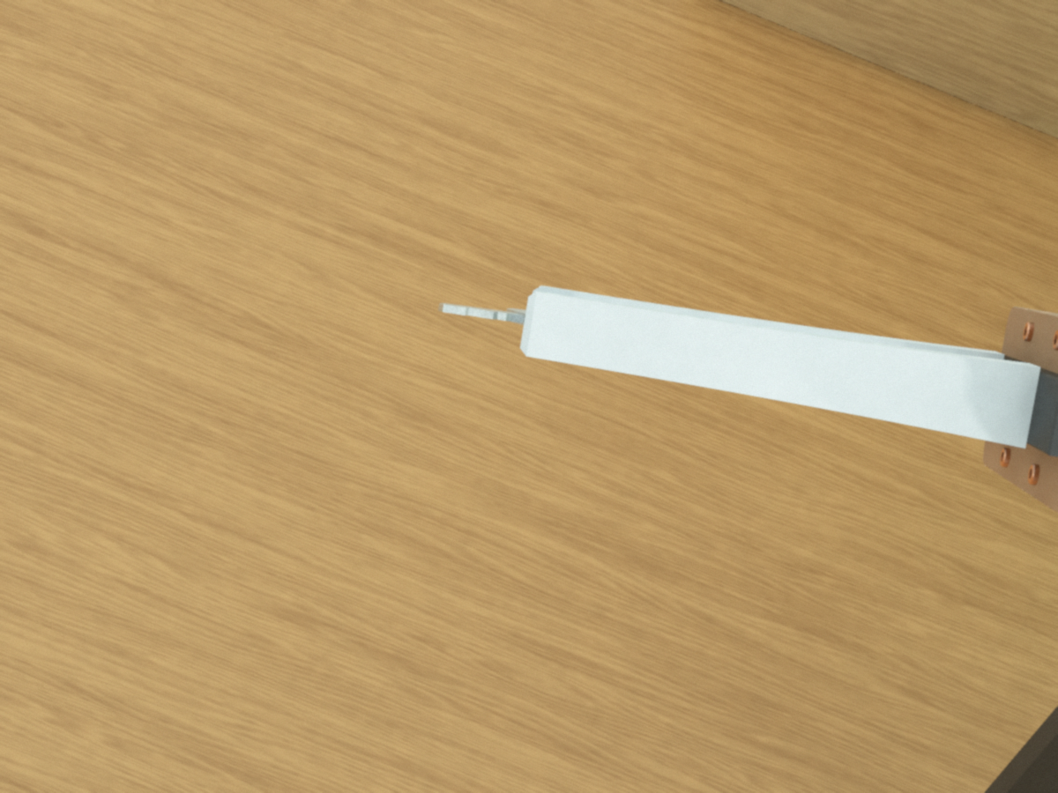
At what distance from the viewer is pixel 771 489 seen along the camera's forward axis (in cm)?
200.2

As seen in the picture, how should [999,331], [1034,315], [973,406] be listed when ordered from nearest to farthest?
1. [973,406]
2. [1034,315]
3. [999,331]

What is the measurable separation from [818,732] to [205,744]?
21.30 inches

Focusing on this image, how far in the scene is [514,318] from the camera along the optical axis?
49.6 centimetres

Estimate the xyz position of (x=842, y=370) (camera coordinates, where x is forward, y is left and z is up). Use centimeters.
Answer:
(47.7, -7.2, 0.6)

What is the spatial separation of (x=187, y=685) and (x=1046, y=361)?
1281 millimetres

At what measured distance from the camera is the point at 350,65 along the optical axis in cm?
224.1

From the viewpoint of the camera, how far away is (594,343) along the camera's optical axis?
1.581 ft

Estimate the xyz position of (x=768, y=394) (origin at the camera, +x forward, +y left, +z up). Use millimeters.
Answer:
(479, -55, 1)

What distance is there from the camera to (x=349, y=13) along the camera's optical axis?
2.297m

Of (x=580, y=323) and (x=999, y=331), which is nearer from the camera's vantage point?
(x=580, y=323)

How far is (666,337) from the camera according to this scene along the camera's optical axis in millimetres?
480

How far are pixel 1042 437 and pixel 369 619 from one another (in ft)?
4.441

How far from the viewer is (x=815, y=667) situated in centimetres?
187.5

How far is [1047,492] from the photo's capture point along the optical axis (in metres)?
0.472

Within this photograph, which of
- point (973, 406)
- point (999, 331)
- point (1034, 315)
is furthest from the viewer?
point (999, 331)

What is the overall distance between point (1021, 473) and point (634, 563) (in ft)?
4.597

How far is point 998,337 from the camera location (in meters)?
2.237

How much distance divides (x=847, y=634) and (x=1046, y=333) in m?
1.438

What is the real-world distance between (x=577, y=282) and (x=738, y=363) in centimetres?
164.1

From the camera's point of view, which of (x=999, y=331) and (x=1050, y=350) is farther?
(x=999, y=331)

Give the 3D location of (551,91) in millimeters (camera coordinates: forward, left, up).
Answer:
(2304, -25, 339)

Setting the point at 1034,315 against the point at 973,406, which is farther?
the point at 1034,315
